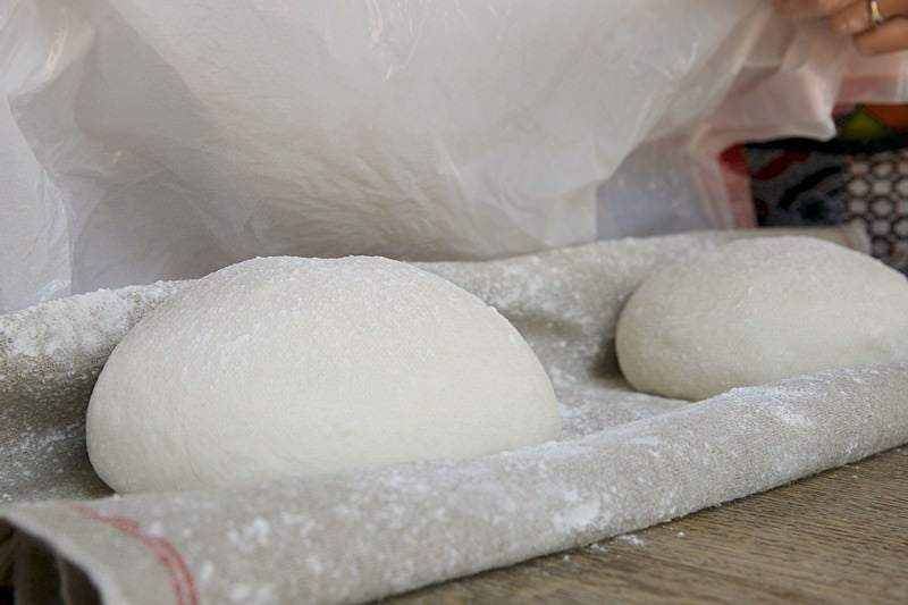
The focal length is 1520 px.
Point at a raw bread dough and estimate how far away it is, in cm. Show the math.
Position in the image: (312, 376)
Endpoints: (91, 400), (537, 359)
Apparent span = √((537 - 91)² + (400 - 359)²) = 448 px
Physical span ≈ 19.0 cm
Distance from the camera = focal length · physical span / apparent span = 1520 · 19.0 / 448 = 64.5 cm
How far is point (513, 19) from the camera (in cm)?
81.5
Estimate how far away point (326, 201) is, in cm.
82.3
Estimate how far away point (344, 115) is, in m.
0.773
